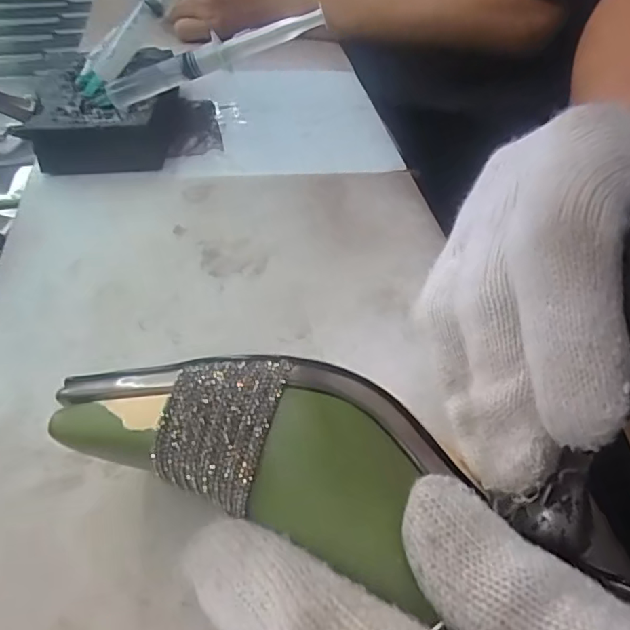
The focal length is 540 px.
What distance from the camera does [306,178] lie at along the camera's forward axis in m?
0.359

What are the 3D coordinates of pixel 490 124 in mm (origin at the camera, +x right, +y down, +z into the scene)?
(239, -260, 719)

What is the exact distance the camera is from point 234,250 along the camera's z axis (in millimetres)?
308

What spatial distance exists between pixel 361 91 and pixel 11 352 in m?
0.341

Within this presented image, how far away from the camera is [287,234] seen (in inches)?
12.71

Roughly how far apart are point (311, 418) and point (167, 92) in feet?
0.939

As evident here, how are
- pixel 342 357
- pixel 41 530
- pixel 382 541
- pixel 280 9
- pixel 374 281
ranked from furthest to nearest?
pixel 280 9 > pixel 374 281 > pixel 342 357 > pixel 41 530 > pixel 382 541

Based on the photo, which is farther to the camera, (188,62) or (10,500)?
(188,62)

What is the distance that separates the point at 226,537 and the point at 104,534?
8.6 cm

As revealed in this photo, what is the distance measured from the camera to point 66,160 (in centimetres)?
35.7

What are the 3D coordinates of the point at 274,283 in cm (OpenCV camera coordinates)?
(-2.1, -1.7, 29.1)

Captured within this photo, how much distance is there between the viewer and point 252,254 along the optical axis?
1.003 feet

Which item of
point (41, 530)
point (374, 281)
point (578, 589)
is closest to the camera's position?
point (578, 589)

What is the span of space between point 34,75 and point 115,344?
0.508 meters

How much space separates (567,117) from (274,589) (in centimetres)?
14.9

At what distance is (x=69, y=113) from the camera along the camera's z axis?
0.350 meters

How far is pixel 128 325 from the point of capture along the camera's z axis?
0.883 ft

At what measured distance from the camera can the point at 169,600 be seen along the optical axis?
0.188m

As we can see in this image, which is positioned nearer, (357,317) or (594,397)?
(594,397)

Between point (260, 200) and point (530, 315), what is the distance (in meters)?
0.241

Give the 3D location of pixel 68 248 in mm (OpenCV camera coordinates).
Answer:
(-137, -37, 306)

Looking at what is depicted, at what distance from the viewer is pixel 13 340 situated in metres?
0.264
